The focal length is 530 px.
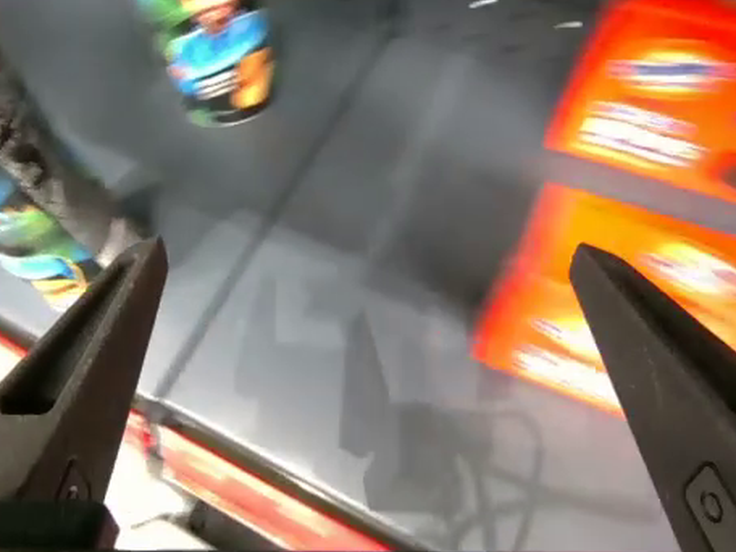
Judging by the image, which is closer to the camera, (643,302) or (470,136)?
(643,302)

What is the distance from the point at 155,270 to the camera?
11.3cm

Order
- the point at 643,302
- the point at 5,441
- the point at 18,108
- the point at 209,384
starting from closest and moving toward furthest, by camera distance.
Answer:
the point at 5,441 → the point at 643,302 → the point at 18,108 → the point at 209,384

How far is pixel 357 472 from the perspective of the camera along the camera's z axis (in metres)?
0.258

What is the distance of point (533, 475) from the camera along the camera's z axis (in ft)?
0.846

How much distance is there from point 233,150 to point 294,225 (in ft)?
0.257

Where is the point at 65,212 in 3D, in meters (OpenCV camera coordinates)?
(-0.140, -0.030, 0.236)

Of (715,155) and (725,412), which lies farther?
(715,155)

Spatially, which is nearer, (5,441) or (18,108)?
(5,441)

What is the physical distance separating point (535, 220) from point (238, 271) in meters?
0.183

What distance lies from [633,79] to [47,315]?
37.2cm

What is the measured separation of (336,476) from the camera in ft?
0.843

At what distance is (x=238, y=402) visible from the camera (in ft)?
0.902

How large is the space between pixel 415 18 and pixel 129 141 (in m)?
0.226

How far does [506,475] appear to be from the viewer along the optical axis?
0.258m

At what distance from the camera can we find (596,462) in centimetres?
26.1

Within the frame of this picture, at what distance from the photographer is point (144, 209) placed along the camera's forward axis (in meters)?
0.338

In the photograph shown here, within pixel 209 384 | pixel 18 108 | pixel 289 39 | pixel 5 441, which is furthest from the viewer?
pixel 289 39

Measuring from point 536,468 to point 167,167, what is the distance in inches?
11.49

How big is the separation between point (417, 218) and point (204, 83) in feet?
0.542

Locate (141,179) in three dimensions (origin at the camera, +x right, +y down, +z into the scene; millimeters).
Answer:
(-154, -65, 350)

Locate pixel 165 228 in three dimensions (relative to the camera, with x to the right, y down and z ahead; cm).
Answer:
(-12.9, -3.1, 33.0)

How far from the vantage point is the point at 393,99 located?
0.378 metres
